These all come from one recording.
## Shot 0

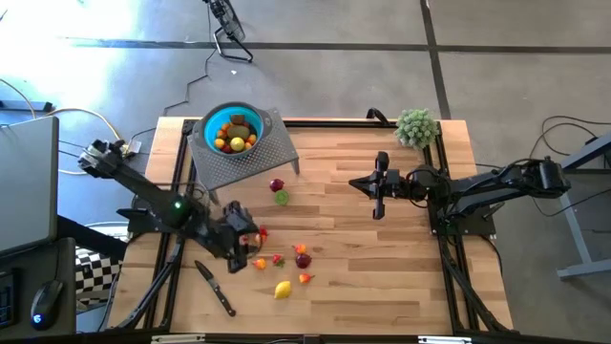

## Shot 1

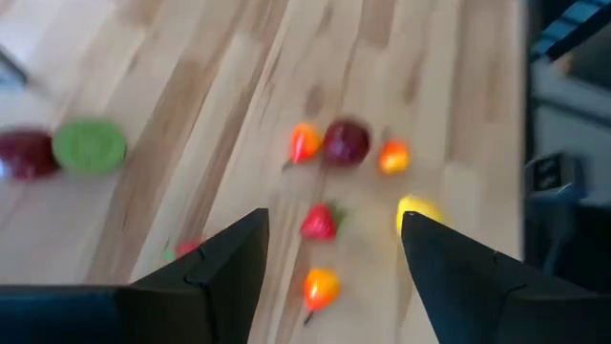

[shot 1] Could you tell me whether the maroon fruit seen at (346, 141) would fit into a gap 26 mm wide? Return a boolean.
false

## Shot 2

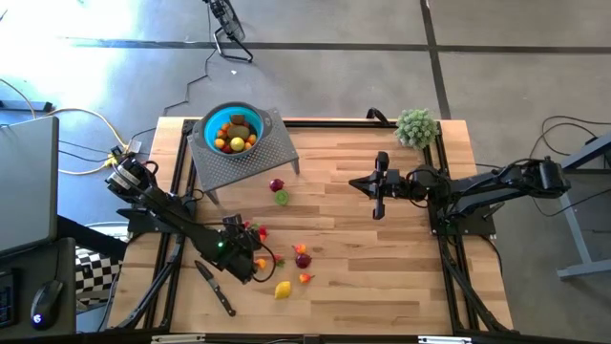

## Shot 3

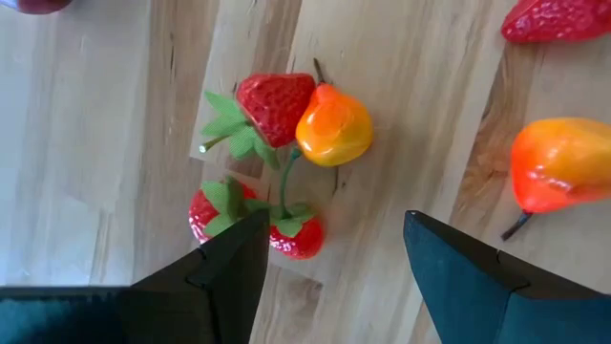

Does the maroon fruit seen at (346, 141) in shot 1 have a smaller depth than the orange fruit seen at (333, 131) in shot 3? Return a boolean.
false

